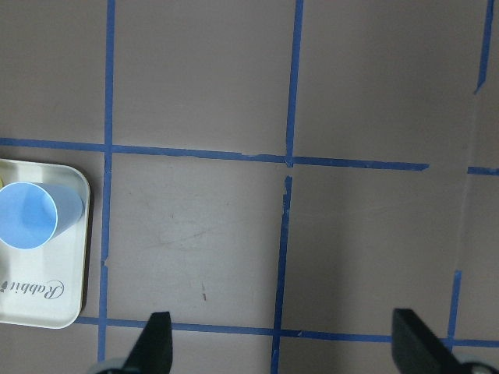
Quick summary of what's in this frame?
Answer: A light blue cup lies on its side in a white tray at the left of a dark surface marked with a grid of blue lines, with dark gripper tips at the bottom edge.
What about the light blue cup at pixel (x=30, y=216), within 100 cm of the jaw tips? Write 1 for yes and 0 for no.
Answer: 1
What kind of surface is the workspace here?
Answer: It's a flat, dark grey-brown tabletop.
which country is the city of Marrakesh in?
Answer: Morocco
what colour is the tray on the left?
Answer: The tray is white.
